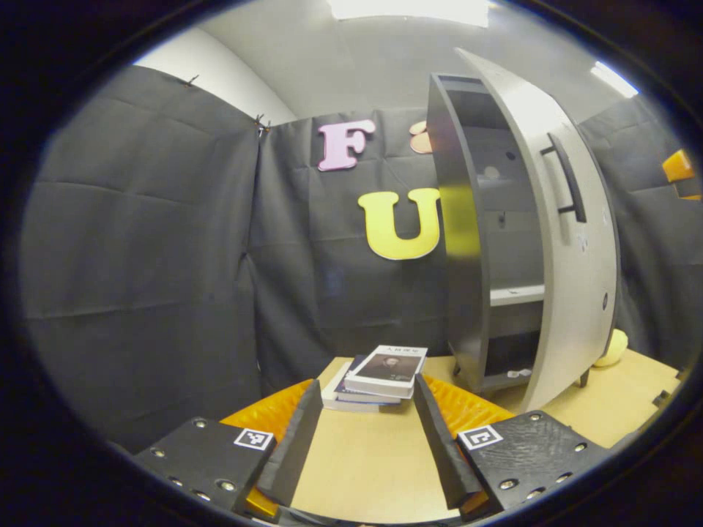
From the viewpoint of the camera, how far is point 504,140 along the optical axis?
22.16 inches

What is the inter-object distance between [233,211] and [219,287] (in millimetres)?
438

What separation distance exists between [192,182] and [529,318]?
138.2cm

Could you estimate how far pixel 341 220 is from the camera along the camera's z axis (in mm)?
1082

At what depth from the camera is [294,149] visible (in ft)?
3.855

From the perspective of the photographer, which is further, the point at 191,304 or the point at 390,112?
the point at 390,112

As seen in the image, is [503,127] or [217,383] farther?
[217,383]

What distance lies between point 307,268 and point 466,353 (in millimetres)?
824

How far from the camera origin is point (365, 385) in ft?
1.692

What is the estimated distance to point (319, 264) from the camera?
1087 millimetres

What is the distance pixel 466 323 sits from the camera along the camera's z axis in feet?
1.580

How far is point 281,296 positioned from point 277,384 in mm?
583

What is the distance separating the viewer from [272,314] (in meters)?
1.108

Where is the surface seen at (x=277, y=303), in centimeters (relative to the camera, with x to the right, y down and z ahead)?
(-36.8, 22.4, 110.8)

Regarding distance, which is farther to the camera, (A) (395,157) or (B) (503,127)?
(A) (395,157)

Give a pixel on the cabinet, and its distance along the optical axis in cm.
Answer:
[466, 241], 46.6 cm

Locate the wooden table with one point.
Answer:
(367, 461)

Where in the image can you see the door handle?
(570, 178)

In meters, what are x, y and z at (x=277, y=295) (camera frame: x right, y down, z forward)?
(-0.367, 0.178, 1.110)

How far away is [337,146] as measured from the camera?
112.4 cm
